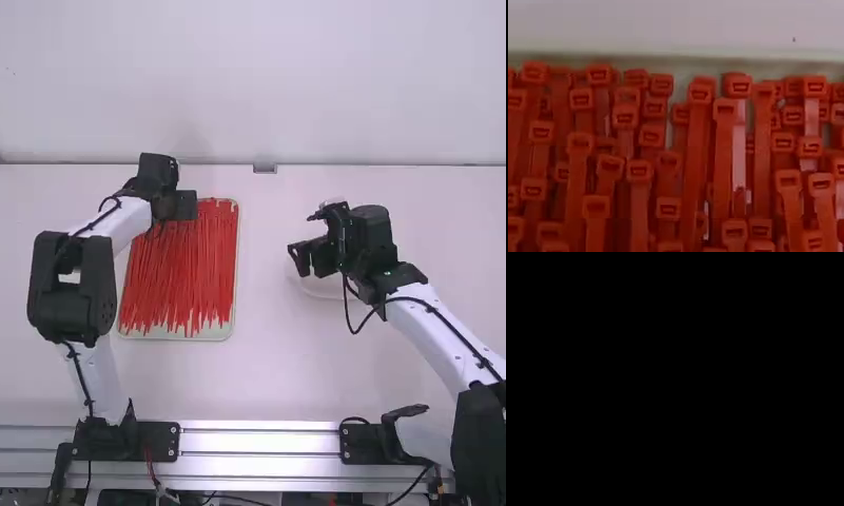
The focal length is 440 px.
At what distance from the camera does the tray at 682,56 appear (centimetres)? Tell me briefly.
Looking through the camera, the tray at 682,56 is about 17.0cm away.
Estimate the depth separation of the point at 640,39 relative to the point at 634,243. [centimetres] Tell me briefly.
With the point at 634,243 set to zero depth, the point at 640,39 sits at 2.7cm.
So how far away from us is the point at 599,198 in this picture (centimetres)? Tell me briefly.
The z-distance from the camera to the point at 599,198 is 15.4cm.
